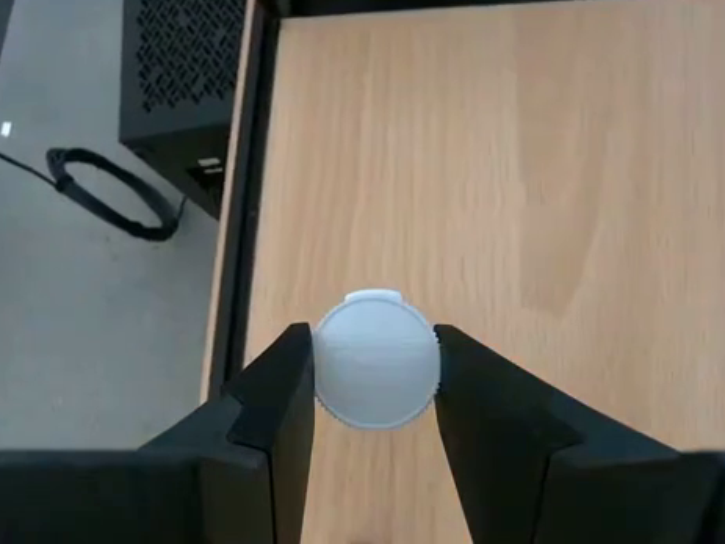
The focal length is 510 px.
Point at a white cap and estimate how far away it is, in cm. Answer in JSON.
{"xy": [376, 339], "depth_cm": 9.6}
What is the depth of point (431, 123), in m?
0.18
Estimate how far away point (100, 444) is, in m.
1.09
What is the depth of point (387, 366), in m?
0.10
